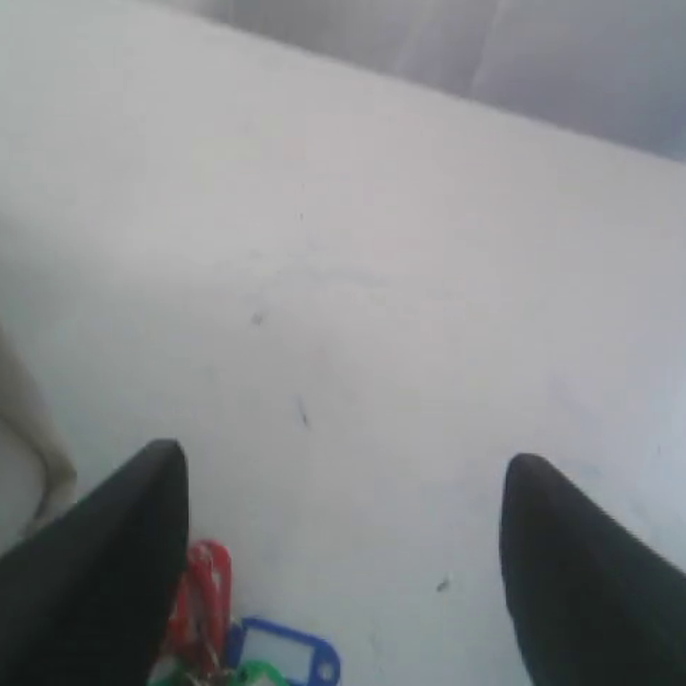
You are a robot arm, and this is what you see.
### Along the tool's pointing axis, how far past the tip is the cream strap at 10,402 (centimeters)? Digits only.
14.8

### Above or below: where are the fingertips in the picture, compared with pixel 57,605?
above

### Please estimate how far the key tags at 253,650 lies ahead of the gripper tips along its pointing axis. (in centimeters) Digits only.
12.1

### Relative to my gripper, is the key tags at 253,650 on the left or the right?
left

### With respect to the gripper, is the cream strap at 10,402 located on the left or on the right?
left

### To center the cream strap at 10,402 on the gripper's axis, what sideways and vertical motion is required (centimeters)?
left: 13.0, then down: 5.8

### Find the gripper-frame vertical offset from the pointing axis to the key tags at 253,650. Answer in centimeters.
down: 15.7

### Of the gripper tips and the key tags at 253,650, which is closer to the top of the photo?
the gripper tips

